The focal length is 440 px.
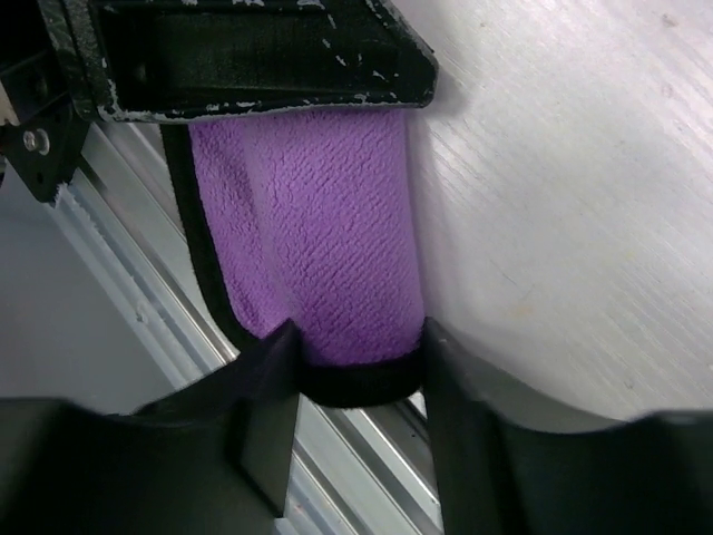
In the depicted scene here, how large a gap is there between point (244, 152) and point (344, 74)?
4.2 centimetres

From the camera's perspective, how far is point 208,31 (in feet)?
0.318

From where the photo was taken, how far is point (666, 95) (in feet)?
0.342

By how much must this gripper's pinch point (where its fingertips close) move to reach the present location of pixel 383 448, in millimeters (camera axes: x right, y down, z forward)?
(9, 50, 20)

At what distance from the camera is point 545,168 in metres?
0.121

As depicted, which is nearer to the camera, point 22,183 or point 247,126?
point 247,126

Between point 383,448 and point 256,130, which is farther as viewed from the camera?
point 383,448

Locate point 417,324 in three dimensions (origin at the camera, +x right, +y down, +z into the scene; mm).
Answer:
(16, 16, 136)

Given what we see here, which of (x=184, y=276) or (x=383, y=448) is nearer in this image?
(x=383, y=448)

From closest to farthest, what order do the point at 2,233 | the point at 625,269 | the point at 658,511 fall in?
the point at 658,511, the point at 625,269, the point at 2,233

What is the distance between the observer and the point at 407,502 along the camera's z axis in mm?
169

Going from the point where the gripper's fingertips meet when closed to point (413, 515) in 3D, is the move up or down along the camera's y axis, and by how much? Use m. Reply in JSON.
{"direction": "down", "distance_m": 0.076}

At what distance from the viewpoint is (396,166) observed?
0.417ft

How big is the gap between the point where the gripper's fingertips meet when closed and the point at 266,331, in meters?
0.033

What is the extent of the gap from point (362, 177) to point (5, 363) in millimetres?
367

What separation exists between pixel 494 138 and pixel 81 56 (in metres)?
0.102

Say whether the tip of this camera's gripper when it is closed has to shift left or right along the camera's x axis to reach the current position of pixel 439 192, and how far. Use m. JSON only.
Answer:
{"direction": "right", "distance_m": 0.025}

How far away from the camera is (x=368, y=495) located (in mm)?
178

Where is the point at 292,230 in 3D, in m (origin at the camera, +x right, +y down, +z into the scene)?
(-0.021, -0.013, 0.126)

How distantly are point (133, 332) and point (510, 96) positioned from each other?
221mm

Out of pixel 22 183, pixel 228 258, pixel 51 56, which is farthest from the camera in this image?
pixel 22 183

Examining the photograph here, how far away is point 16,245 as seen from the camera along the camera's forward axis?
29.4 centimetres

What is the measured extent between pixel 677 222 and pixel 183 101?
0.124 meters

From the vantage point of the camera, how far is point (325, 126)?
119 millimetres

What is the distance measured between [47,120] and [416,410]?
0.225 metres

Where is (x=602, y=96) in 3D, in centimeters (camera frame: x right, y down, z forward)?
(6.0, -4.5, 11.1)

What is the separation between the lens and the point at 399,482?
0.169m
